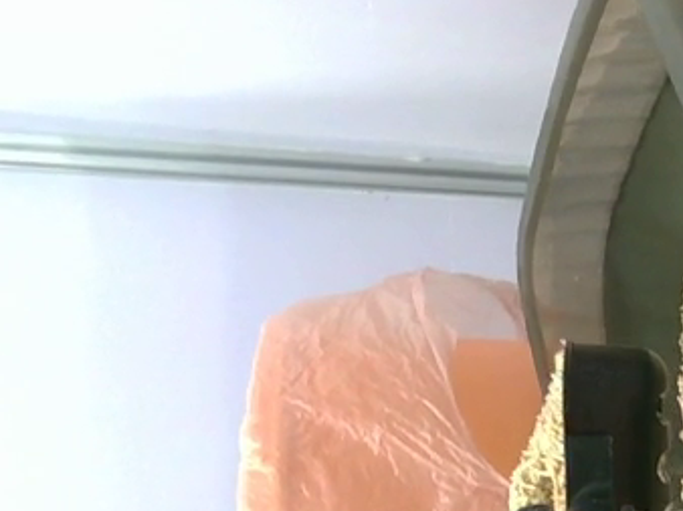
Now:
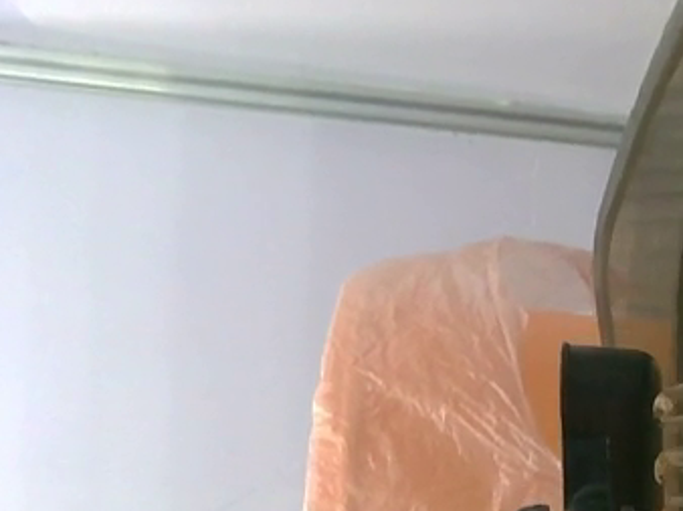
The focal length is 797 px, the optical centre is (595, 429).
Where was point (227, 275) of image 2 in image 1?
[139, 344]
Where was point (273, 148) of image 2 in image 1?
[182, 214]
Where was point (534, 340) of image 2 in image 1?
[464, 359]
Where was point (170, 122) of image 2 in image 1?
[72, 193]
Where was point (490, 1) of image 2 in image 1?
[395, 56]
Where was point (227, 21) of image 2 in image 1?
[129, 88]
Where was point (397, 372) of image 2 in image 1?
[326, 398]
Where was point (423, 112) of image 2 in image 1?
[334, 172]
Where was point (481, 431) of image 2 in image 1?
[418, 450]
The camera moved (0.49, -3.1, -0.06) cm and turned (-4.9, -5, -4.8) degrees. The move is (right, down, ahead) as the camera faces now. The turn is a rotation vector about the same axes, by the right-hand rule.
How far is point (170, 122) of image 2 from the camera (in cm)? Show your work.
Match in image 1: (72, 193)
Lens distortion: too large to triangulate
Depth by eye: about 83.6 cm
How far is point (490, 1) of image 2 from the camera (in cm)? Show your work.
Match in image 1: (395, 56)
Lens distortion: small
With the camera's turn undone = (395, 56) rotated by (4.9, 5, 4.8) degrees = (496, -37)
Disparity in y = -37 - 1 = -38 px
Pixels from centre = -37 - 429 = -466 px
Depth = (focal length * move down - pixels from centre * move ahead) / disparity = (797 * (-3.1) - (-466) * (-0.06)) / (-38) = (-2470.7 - 27.96) / (-38) = -2498.66 / (-38) = 65.8 cm
